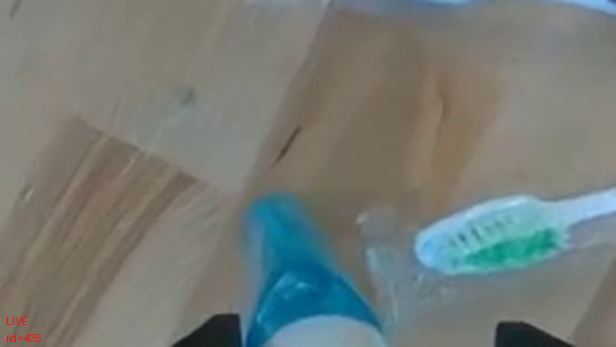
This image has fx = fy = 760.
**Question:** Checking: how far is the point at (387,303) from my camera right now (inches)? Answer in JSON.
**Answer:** {"estimate_in": 8.3}

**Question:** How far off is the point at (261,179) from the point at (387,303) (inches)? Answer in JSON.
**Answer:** {"estimate_in": 2.0}

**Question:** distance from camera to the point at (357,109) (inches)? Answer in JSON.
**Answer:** {"estimate_in": 7.9}

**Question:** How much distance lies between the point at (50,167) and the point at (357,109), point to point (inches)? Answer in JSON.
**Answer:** {"estimate_in": 3.2}

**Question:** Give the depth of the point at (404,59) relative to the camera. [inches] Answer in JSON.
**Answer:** {"estimate_in": 7.8}

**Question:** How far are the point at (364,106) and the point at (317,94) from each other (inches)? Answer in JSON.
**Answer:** {"estimate_in": 0.5}

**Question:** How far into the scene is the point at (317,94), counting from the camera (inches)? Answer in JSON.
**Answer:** {"estimate_in": 7.8}

